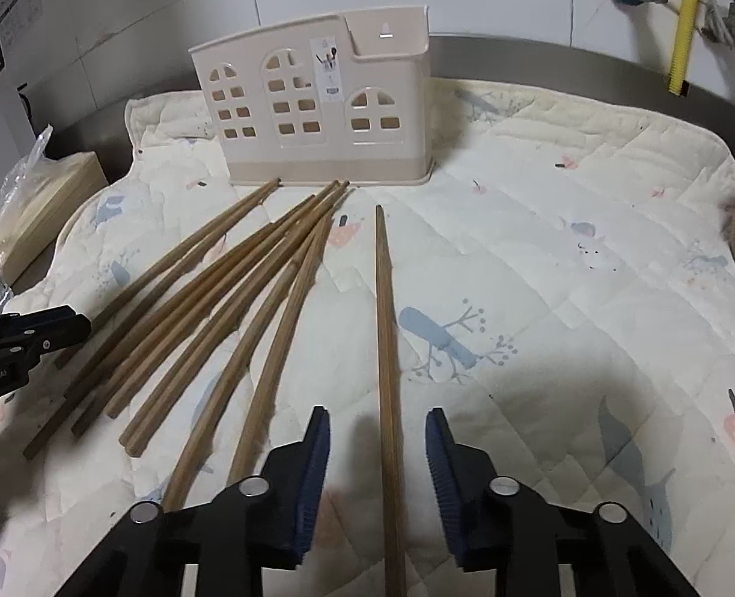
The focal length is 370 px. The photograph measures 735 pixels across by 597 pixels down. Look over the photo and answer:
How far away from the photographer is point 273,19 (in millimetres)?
317

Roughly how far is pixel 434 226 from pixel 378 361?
0.112 metres

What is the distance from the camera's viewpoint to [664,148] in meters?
0.264

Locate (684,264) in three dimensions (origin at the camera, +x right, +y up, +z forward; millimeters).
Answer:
(226, 29, 193)

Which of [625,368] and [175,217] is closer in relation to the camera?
[625,368]

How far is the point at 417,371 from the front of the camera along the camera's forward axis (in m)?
0.164

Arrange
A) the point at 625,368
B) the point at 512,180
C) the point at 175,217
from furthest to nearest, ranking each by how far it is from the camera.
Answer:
1. the point at 175,217
2. the point at 512,180
3. the point at 625,368

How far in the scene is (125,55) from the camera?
1.169 feet

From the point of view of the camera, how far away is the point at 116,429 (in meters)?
0.156

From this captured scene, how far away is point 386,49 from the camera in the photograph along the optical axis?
254 mm

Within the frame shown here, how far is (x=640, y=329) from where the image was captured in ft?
0.531

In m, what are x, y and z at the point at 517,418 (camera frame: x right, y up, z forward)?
(0.063, -0.049, 0.140)

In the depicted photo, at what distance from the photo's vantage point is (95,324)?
21.2 centimetres

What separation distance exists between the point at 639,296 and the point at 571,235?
0.214 ft

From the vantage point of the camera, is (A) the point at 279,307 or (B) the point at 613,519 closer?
(B) the point at 613,519

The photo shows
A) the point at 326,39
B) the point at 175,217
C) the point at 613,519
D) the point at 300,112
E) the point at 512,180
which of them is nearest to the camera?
the point at 613,519

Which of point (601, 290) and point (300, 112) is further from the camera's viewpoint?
point (300, 112)

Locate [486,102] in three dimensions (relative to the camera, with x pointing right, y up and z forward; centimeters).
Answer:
(11.3, 19.2, 31.0)

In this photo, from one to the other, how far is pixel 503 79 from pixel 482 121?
52 millimetres

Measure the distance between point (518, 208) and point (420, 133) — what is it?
9.2 cm

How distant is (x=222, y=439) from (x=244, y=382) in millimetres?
31

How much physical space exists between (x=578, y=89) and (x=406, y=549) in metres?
0.393

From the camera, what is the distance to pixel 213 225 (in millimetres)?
274
